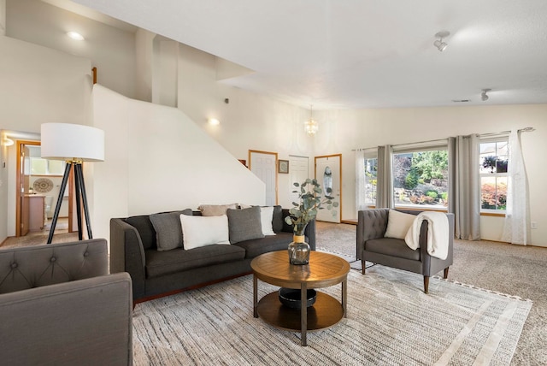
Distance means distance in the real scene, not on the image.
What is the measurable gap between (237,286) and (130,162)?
2.41m

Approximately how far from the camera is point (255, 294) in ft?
7.13

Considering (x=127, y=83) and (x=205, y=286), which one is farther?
(x=127, y=83)

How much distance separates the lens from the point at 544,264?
143 inches

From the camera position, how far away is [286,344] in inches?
71.9

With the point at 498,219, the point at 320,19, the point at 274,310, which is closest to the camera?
the point at 274,310

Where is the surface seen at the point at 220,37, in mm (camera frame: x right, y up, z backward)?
(-659, 1797, -3209)

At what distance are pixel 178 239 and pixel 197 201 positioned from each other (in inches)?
68.4

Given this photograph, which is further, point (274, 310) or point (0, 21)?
point (0, 21)

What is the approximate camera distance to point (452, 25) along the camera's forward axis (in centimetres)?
239

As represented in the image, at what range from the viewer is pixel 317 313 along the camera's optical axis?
2111 mm

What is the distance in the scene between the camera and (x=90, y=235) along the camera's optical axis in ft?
8.52

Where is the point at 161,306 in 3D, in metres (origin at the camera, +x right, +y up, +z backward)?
(-1.03, -1.14, -2.39)

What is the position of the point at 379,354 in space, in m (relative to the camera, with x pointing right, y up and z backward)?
(0.70, -1.13, -1.72)

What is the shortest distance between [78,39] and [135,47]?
108 cm

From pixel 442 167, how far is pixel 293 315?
542 centimetres

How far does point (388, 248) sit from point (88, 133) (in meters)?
3.29

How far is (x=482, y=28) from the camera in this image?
2365 mm

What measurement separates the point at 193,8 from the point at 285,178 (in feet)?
16.8

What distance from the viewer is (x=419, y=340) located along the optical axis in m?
1.87

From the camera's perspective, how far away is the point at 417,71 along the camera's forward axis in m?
3.55

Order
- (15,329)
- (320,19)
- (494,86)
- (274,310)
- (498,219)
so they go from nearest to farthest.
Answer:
(15,329)
(274,310)
(320,19)
(494,86)
(498,219)
